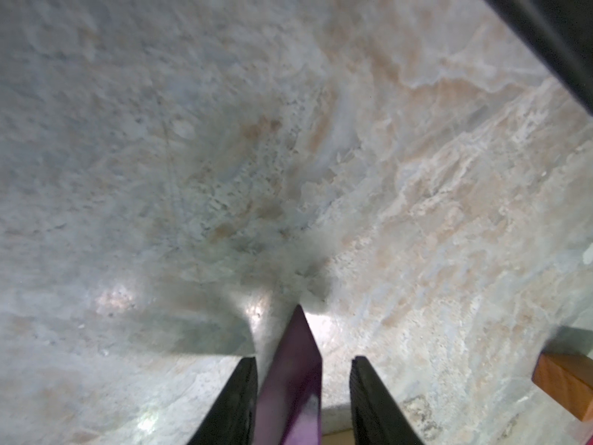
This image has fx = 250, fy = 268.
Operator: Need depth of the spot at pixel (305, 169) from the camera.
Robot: 0.084 meters
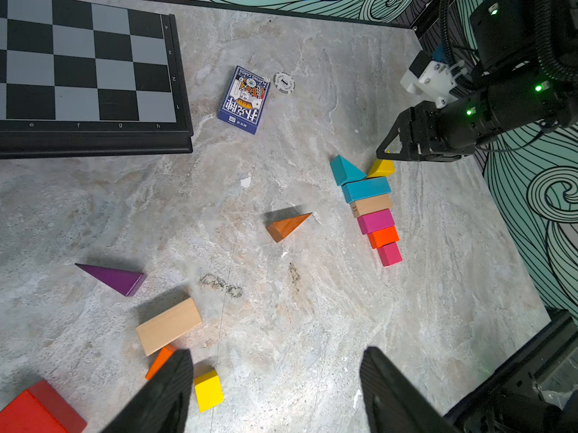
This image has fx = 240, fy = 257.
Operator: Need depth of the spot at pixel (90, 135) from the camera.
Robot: 0.254 meters
